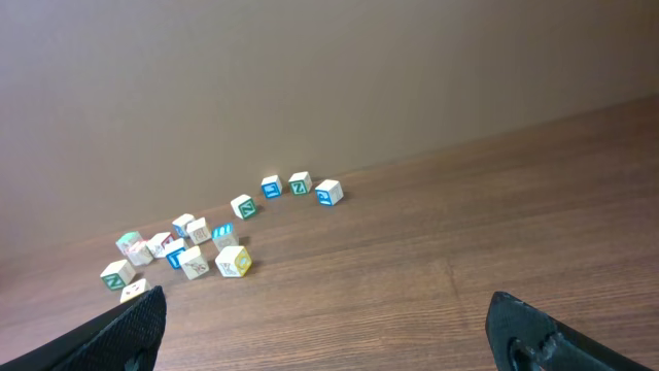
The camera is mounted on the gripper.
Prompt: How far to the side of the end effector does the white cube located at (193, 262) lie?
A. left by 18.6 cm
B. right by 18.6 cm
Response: A

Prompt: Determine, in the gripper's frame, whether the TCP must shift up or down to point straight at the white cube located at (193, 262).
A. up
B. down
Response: B

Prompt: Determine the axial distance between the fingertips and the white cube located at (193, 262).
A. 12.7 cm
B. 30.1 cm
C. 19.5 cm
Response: B

